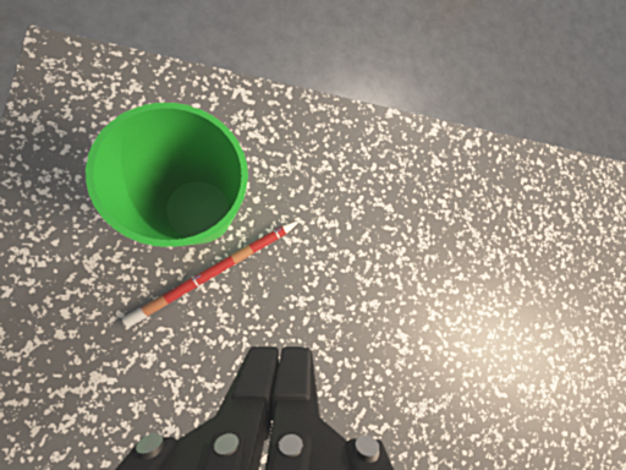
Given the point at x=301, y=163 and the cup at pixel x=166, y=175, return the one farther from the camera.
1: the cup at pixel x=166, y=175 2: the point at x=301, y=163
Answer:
2
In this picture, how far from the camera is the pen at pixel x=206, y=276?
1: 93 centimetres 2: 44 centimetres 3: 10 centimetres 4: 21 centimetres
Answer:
4
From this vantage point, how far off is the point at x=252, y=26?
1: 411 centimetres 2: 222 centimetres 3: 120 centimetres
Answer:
3
